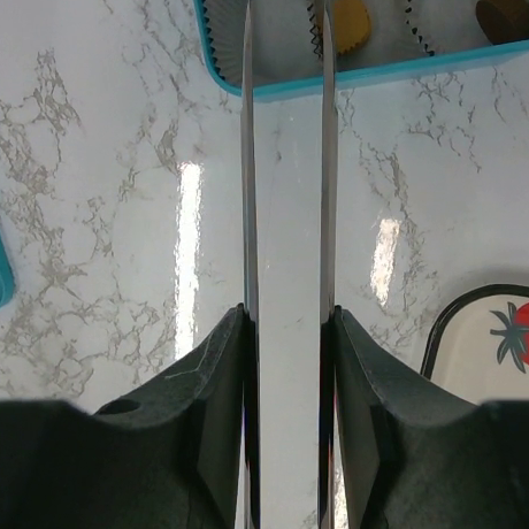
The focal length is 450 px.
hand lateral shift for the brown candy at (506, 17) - Right 11.5 cm
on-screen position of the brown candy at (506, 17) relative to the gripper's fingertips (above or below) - Above
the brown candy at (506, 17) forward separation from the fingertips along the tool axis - 16.8 cm
